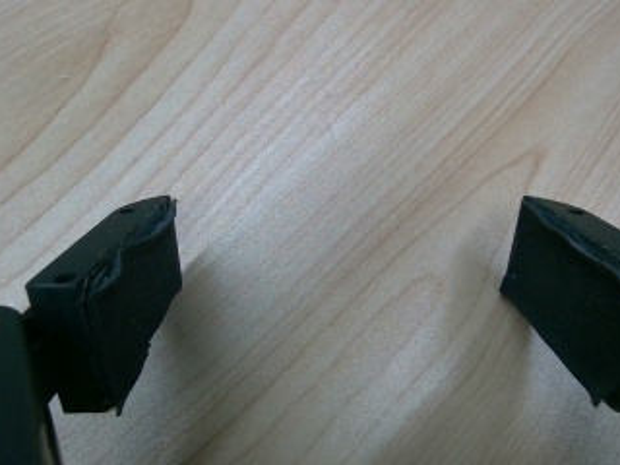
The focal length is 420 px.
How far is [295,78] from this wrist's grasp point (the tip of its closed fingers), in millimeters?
54

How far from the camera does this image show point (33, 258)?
105 mm

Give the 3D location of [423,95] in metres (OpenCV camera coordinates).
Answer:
(0.034, -0.041, 0.125)

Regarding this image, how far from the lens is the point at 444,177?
113 millimetres

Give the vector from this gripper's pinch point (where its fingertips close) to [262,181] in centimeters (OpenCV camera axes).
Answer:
(-2.4, -1.6, 0.2)

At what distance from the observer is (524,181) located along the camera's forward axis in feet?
0.370

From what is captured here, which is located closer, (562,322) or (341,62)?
(562,322)

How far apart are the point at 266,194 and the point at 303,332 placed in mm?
37

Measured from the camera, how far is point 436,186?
11.2cm

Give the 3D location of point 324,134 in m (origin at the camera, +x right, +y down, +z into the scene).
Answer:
(0.004, -0.028, 0.119)

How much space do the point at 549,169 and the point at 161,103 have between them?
0.366 feet

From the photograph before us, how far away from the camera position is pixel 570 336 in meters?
0.070

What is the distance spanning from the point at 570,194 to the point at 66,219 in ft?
0.436

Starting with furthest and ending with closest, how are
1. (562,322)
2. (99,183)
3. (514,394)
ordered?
1. (99,183)
2. (514,394)
3. (562,322)

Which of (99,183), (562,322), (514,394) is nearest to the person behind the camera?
(562,322)

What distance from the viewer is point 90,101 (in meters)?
0.124

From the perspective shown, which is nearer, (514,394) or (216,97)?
(514,394)

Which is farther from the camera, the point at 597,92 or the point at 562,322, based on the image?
the point at 597,92

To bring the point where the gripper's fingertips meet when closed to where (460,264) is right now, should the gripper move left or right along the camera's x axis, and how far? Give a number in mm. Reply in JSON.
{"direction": "right", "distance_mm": 26}

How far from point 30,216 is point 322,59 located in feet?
0.308

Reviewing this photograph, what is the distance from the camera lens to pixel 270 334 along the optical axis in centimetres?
9.8

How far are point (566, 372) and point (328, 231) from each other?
64 millimetres

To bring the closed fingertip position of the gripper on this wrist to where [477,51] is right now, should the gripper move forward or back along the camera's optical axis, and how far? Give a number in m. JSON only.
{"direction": "forward", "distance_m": 0.020}

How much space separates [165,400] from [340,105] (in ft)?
0.295

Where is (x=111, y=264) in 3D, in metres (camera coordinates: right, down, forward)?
(-0.032, 0.005, 0.068)

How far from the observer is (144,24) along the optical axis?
137 mm

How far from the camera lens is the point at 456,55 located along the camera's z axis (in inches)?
5.16
